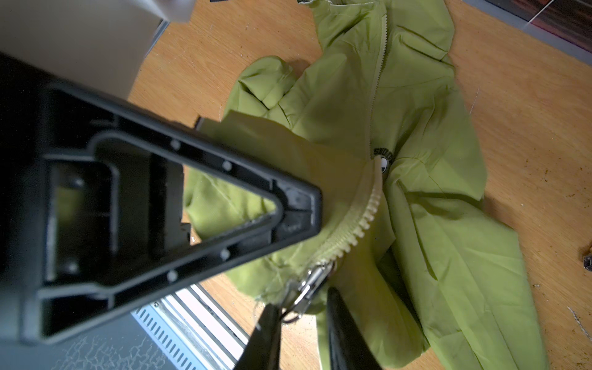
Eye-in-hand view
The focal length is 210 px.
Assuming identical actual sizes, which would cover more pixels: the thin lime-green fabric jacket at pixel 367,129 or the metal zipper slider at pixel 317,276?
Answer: the metal zipper slider
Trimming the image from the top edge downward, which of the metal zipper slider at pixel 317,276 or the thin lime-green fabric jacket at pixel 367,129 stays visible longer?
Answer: the metal zipper slider
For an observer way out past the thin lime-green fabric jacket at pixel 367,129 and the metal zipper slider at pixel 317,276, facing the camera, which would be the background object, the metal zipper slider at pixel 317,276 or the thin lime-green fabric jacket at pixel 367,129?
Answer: the metal zipper slider
